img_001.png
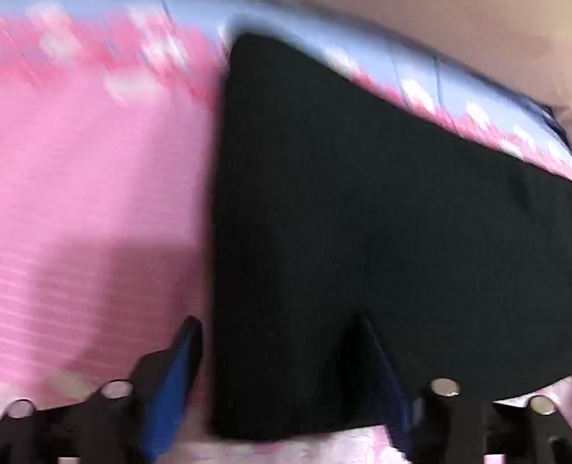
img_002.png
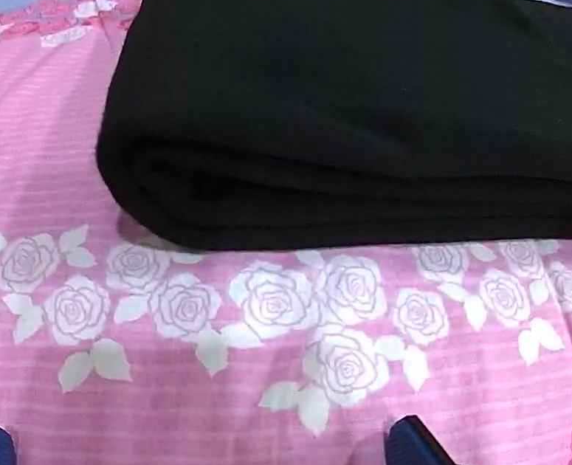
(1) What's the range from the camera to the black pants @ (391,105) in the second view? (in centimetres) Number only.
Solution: 13.3
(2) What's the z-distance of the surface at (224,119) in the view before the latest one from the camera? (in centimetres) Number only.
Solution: 16.4
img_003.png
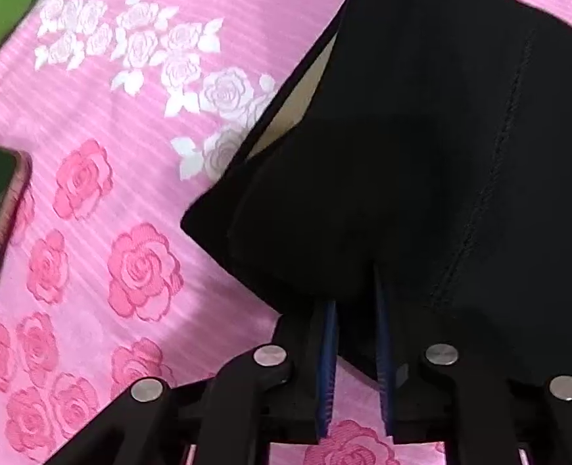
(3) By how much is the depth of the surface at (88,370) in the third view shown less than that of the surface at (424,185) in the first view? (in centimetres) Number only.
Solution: 2.8
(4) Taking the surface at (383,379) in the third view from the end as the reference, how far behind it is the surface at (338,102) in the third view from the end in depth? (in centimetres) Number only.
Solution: 9.5
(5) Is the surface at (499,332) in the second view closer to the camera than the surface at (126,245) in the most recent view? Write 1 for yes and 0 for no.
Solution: 1
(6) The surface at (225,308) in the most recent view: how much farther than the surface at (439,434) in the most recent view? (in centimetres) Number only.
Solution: 8.3
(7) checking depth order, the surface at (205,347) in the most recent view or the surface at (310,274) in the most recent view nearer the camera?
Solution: surface at (310,274) in the most recent view
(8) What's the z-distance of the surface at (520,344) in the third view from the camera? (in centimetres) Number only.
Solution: 12.1
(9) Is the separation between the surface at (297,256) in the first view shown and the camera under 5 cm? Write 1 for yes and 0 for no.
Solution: 0
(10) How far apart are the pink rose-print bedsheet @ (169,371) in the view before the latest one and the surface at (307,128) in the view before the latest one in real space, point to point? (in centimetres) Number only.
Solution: 7.4
